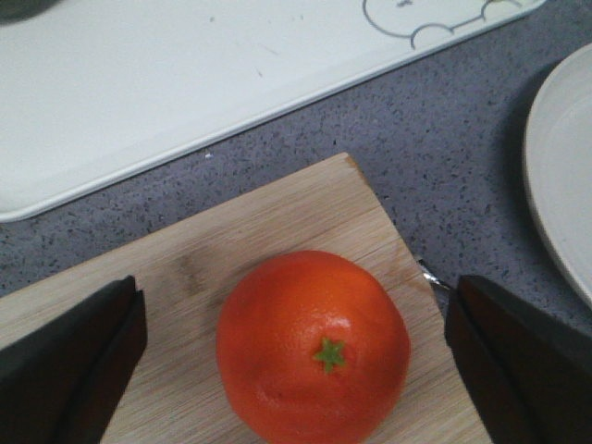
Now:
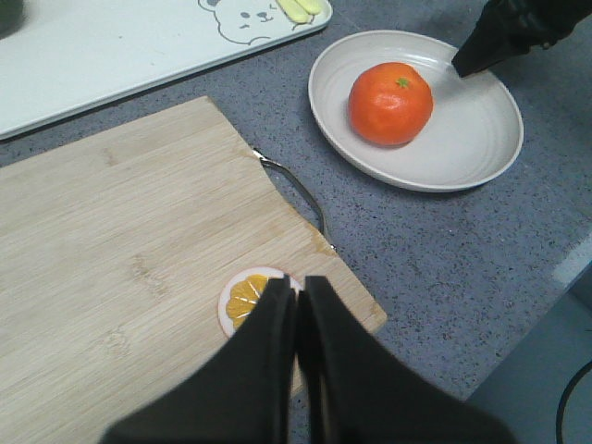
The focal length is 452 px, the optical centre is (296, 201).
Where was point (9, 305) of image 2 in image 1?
out of view
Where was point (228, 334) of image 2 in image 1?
out of view
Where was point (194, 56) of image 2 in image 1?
[325, 61]
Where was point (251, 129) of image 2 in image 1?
[411, 208]
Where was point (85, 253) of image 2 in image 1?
out of view
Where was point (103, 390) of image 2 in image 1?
out of view
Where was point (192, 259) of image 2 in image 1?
out of view
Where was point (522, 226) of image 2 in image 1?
out of view
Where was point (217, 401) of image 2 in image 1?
on the gripper
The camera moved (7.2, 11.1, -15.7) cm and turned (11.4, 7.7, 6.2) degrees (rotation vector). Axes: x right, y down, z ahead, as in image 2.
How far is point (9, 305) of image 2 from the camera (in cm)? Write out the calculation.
Same point in image 1: out of view, so can't triangulate
Depth ≈ 27.1 cm
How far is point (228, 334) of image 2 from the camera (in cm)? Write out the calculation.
Same point in image 1: out of view, so can't triangulate
Depth ≈ 27.5 cm
